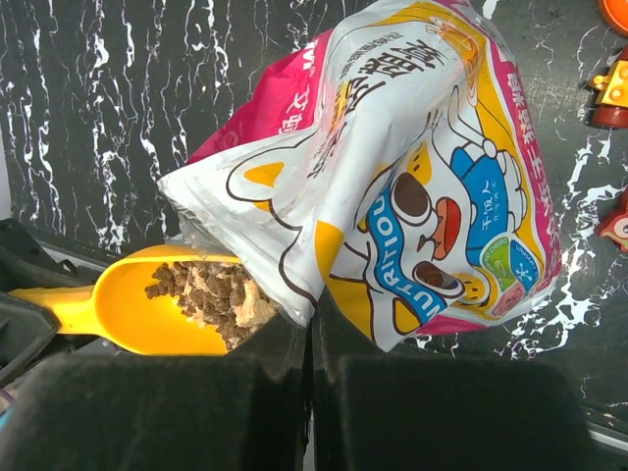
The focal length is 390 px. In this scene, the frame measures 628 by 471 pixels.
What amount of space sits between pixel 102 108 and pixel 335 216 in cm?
55.2

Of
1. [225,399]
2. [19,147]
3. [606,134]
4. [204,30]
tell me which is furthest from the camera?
[19,147]

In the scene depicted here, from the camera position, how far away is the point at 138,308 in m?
0.209

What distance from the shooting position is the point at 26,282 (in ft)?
0.851

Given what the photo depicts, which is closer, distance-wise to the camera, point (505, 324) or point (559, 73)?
point (559, 73)

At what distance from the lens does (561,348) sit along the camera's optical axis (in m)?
0.390

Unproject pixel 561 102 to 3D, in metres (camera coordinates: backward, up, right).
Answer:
(-0.338, 0.121, 0.219)

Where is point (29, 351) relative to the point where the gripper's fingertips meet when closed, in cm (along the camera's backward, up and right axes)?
(-6.7, -4.4, -16.1)

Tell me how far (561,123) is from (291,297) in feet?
1.144

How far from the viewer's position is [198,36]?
45.5 centimetres

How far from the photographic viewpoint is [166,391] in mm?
32

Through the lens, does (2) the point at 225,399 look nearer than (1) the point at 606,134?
Yes

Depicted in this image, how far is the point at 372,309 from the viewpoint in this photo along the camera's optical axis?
0.498ft

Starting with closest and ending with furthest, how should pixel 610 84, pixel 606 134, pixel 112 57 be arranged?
pixel 610 84
pixel 606 134
pixel 112 57

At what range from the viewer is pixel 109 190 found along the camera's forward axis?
0.575m

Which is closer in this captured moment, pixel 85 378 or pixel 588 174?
pixel 85 378

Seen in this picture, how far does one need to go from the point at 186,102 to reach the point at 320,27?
7.61 inches

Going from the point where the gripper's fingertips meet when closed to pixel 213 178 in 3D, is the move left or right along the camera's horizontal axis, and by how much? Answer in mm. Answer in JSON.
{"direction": "left", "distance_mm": 35}

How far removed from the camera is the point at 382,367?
0.109ft

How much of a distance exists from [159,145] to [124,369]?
541 millimetres

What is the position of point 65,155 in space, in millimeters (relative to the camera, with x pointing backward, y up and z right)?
(-592, 130, -388)

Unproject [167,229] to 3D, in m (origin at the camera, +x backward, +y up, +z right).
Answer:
(-0.550, 0.015, -0.211)

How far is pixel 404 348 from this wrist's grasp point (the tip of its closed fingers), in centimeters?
34.7

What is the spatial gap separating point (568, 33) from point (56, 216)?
28.89 inches

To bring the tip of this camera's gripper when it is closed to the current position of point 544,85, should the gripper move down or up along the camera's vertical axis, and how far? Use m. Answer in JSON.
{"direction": "up", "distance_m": 0.157}

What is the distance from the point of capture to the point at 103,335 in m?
0.199

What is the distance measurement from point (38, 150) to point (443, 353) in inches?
26.56
